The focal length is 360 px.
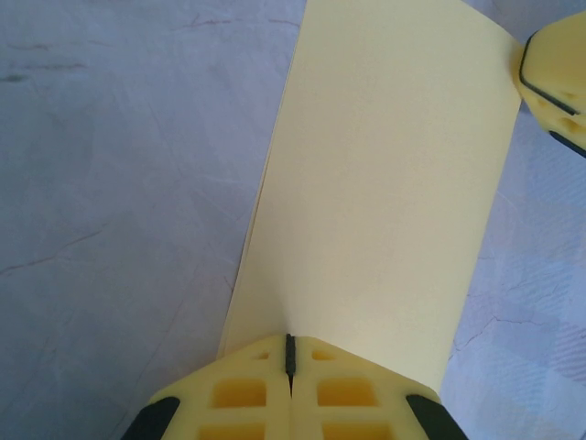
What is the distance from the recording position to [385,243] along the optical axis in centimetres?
11.2

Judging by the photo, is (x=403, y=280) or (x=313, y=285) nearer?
(x=313, y=285)

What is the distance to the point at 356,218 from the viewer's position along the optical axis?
101 mm

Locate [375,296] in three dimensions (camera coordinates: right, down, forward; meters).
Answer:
(0.028, 0.024, 0.115)

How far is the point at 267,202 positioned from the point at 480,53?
0.097m

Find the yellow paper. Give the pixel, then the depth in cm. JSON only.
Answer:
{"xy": [385, 183], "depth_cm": 10.6}

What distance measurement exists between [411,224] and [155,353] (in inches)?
3.38

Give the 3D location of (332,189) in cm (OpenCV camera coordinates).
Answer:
(1.2, -0.8, 9.3)

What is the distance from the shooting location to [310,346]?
8.2cm

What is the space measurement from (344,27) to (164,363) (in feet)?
0.280

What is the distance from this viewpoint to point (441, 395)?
163 millimetres

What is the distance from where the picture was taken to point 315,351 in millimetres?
80

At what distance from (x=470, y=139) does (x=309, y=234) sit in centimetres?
7.9

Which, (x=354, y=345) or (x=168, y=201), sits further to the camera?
(x=354, y=345)

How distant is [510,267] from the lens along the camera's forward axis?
0.181 meters

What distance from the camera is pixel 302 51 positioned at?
79 mm

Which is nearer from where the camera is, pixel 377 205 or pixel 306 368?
pixel 306 368

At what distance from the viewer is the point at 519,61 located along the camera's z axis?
0.460 feet
